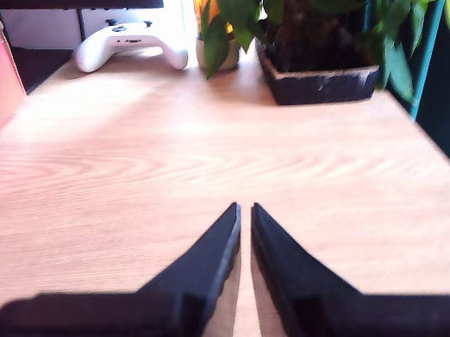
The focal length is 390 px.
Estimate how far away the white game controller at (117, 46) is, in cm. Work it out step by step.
True span ≈ 14.7 cm
Opposite edges: (77, 48), (184, 45)
Apparent span = sqrt((184 - 77)^2 + (48 - 45)^2) = 107 px
Distance = focal length * true span / apparent span = 390 * 14.7 / 107 = 53.6 cm
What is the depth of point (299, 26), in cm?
49.2
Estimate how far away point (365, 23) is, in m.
0.55
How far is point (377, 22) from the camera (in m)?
0.54
